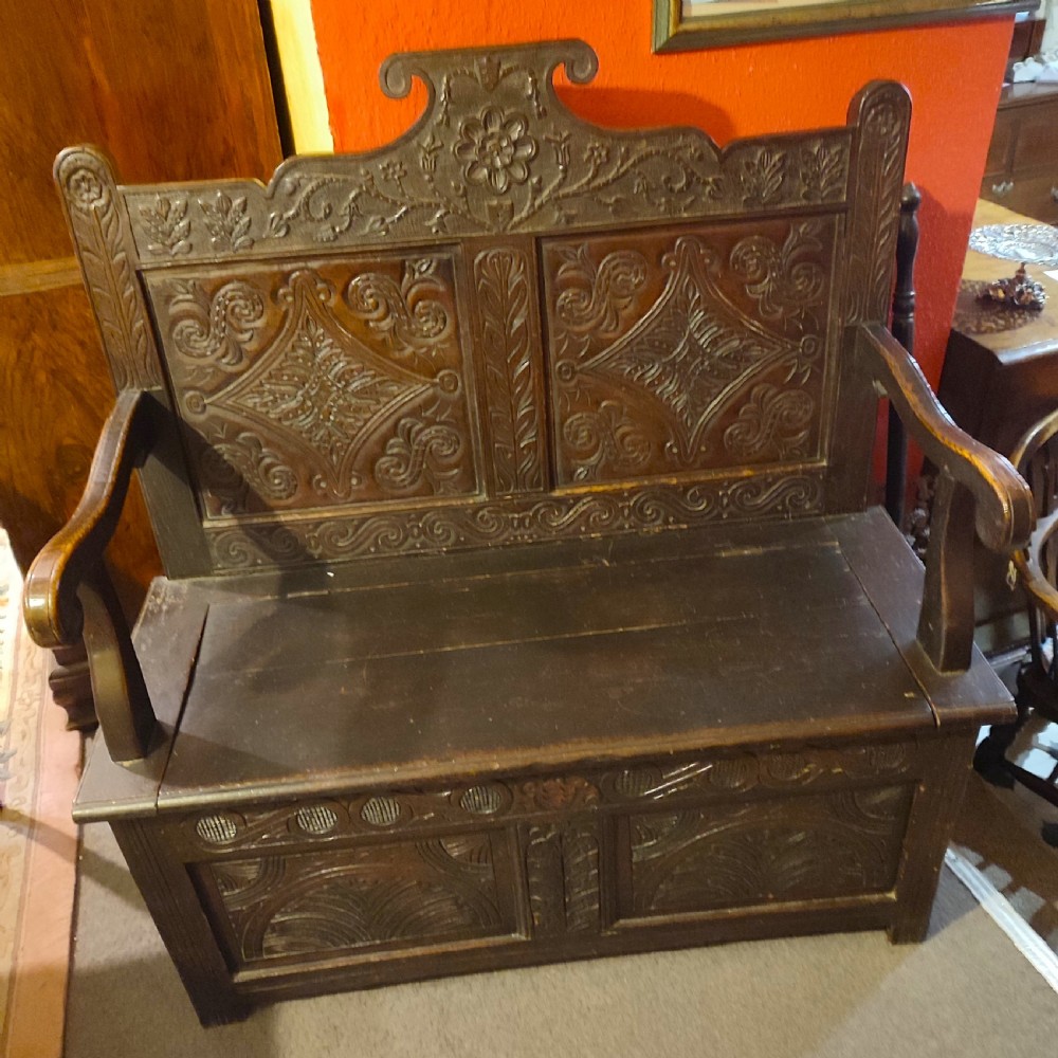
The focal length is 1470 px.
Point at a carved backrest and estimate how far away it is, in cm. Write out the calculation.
Location: (494, 321)
Edges: (113, 365), (888, 276)
Apparent span = sqrt((888 - 113)^2 + (365 - 276)^2) = 780 px
Real span ≈ 98.0 cm
Distance from the camera = focal length * real span / apparent span = 1470 * 98.0 / 780 = 184.7 cm
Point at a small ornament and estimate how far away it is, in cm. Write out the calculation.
Location: (1016, 292)
Edges: (979, 294), (1046, 294)
Apparent span = 1046 - 979 = 67 px
Real span ≈ 9.9 cm
Distance from the camera = focal length * real span / apparent span = 1470 * 9.9 / 67 = 217.2 cm
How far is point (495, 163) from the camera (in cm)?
175.2
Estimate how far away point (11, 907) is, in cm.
209.7
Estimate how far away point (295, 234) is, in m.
1.764
